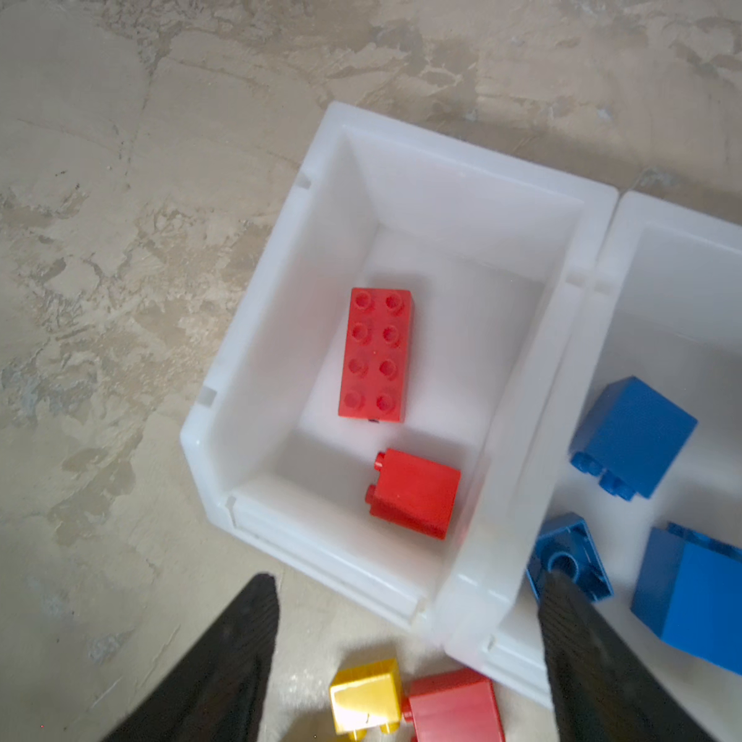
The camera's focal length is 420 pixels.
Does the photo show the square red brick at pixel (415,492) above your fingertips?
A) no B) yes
B)
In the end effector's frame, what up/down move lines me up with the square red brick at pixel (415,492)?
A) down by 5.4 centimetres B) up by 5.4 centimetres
A)
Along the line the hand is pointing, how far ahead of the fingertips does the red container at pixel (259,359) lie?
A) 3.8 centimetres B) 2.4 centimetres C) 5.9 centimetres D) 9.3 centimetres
D)
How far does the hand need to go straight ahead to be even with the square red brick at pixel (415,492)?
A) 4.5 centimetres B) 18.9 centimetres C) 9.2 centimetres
C)
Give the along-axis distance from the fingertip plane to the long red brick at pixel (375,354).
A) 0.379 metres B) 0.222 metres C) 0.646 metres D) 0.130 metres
D)
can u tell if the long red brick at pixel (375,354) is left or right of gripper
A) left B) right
A)
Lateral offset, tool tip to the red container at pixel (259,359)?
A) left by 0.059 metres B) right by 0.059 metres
A)
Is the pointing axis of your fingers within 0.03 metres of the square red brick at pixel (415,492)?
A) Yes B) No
B)
